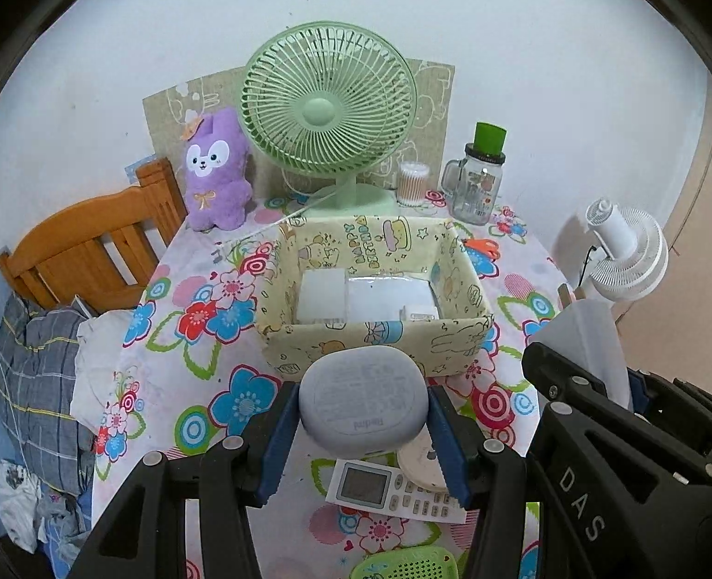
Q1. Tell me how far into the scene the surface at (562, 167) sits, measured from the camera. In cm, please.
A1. Depth: 54.2 cm.

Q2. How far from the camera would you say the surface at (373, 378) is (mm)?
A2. Roughly 106 mm.

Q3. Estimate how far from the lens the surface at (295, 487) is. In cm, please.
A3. It's 20.6 cm away.

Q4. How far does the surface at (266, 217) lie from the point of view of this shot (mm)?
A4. 503 mm from the camera.

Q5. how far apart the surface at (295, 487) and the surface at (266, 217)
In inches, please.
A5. They're about 17.5 in apart.

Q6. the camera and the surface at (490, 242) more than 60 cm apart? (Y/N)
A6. N

